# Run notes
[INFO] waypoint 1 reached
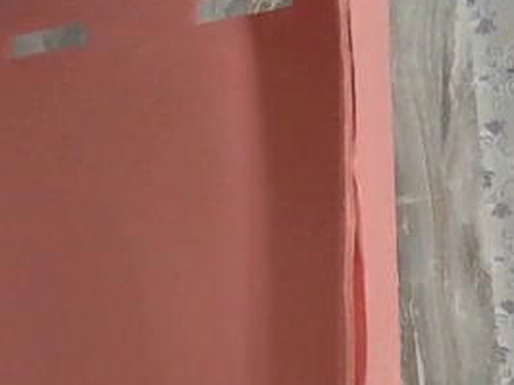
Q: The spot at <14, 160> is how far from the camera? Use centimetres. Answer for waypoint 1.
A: 15.9
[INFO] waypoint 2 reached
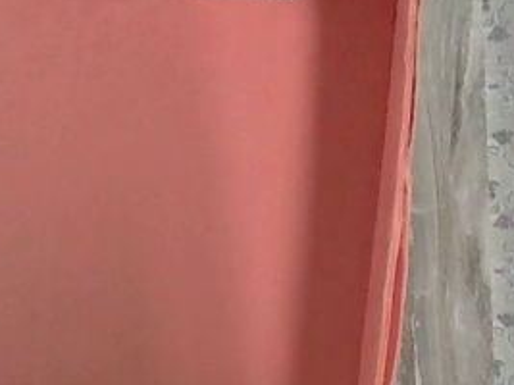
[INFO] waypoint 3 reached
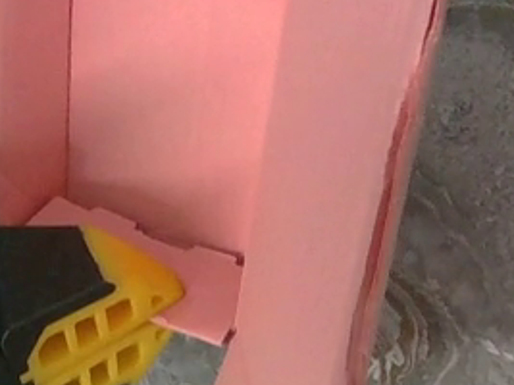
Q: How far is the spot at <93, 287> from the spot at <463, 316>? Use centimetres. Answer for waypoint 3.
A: 12.9
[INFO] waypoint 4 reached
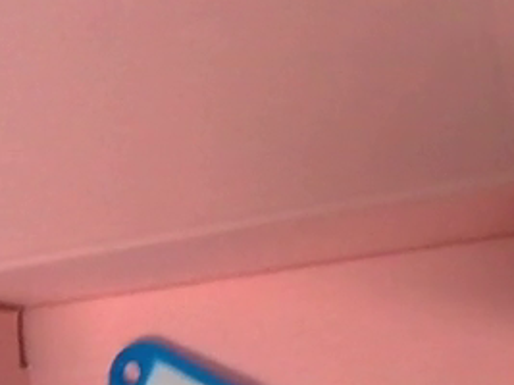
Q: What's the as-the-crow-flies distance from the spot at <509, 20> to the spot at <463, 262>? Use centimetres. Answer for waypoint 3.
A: 9.0
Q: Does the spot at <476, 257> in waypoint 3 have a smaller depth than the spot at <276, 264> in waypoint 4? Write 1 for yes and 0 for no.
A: 0
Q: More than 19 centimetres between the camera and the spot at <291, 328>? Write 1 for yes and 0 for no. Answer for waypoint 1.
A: 0
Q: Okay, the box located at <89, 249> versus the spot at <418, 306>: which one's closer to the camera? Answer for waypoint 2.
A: box located at <89, 249>
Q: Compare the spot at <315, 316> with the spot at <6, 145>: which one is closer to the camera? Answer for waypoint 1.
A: spot at <315, 316>
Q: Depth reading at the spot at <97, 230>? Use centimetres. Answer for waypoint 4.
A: 16.2
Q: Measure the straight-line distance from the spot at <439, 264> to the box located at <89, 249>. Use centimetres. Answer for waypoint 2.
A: 26.0
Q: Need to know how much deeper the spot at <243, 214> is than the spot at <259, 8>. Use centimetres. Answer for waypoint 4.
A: 3.5
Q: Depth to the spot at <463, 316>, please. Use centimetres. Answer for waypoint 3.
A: 26.5
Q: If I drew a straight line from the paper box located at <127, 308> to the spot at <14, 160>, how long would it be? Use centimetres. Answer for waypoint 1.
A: 3.9
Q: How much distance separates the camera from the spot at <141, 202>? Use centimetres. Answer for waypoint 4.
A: 15.4
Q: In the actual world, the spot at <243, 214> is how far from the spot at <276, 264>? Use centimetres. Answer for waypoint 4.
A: 3.5
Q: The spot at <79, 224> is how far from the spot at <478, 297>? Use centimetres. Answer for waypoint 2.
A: 31.6
